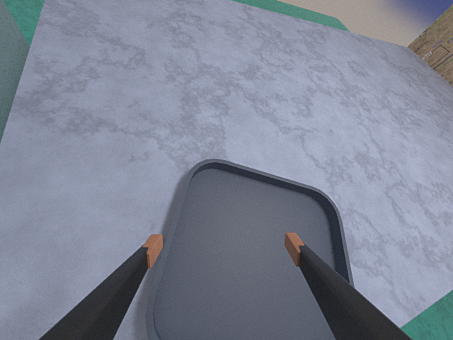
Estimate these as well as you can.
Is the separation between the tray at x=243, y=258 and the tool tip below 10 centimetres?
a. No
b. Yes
a.
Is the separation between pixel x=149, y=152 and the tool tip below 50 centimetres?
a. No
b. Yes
b.
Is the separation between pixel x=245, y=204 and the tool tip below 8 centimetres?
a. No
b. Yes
a.
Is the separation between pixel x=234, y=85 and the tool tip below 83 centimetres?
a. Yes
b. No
a.
